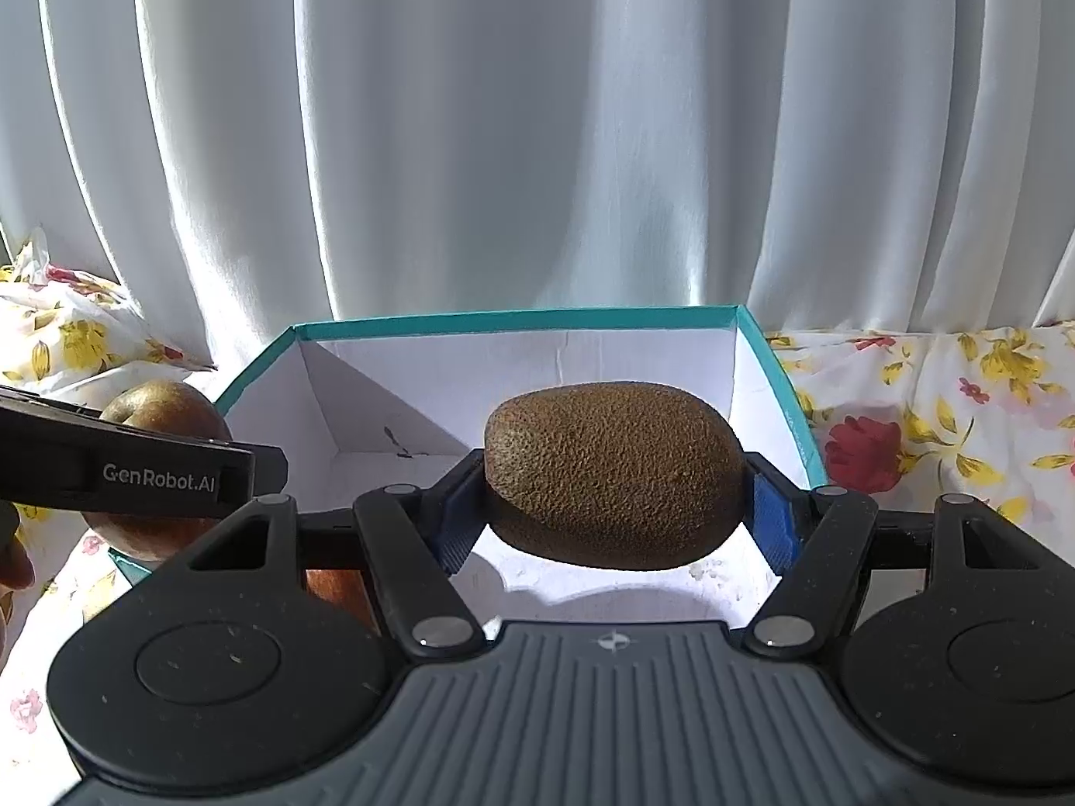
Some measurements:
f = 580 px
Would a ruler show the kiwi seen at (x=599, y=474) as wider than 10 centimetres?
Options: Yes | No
No
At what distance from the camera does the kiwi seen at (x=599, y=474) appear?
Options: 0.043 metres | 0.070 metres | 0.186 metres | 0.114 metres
0.114 metres
